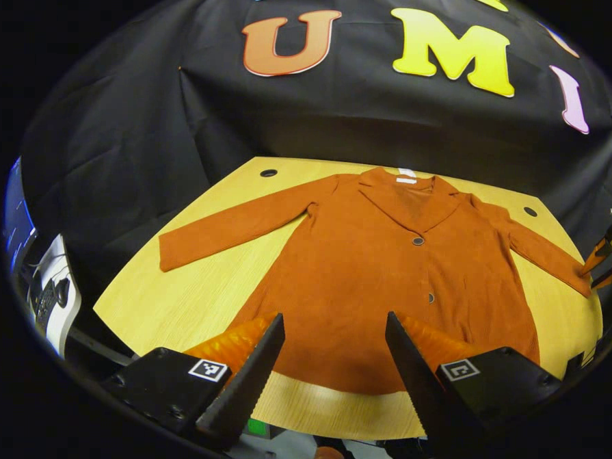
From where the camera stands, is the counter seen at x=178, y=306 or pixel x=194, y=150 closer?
the counter seen at x=178, y=306
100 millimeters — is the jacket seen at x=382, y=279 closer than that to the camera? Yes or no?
no
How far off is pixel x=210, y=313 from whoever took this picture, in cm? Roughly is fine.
about 28 centimeters
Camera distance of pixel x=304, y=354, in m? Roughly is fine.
about 0.22 meters
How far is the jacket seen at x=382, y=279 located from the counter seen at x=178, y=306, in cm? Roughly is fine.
about 33 centimeters
